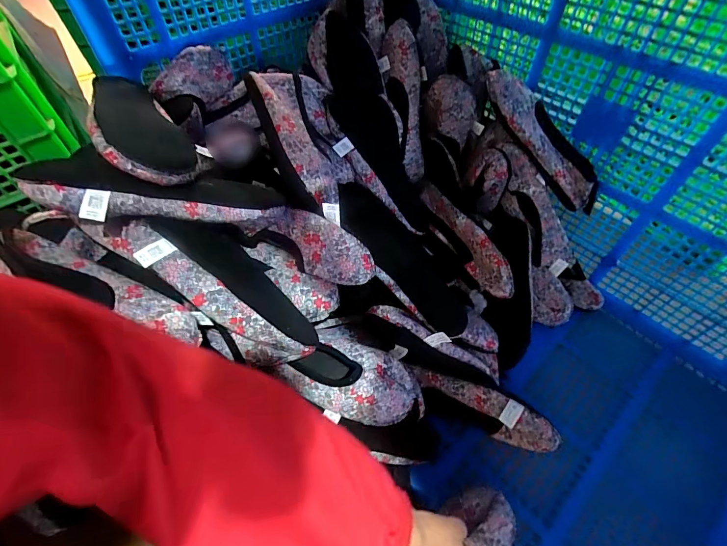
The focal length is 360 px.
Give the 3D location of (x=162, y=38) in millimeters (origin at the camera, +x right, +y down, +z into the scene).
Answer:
(-302, -353, 545)

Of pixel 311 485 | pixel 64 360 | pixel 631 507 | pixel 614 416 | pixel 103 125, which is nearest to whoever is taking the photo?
pixel 64 360

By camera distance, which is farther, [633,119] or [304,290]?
[633,119]

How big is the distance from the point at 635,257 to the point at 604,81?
29.9cm

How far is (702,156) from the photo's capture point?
494 mm

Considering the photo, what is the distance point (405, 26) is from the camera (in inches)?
22.60

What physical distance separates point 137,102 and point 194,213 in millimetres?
184

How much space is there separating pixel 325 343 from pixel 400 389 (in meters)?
0.105

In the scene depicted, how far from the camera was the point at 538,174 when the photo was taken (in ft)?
1.956

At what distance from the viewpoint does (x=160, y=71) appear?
53.1cm

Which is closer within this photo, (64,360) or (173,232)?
(64,360)

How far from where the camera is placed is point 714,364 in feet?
2.049

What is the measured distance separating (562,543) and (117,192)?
2.291ft

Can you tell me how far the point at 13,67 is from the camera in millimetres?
453

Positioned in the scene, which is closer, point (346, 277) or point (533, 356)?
point (346, 277)

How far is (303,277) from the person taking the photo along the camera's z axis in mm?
473

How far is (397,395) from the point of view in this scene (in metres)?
0.426

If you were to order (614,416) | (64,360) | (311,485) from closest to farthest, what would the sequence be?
(64,360)
(311,485)
(614,416)

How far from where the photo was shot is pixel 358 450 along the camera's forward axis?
29.8 cm

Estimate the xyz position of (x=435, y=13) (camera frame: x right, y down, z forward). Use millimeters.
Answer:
(125, -451, 632)

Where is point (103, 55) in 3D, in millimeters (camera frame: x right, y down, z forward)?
(-353, -295, 492)

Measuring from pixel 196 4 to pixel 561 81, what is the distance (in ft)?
1.850

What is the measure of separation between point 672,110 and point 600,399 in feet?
1.467
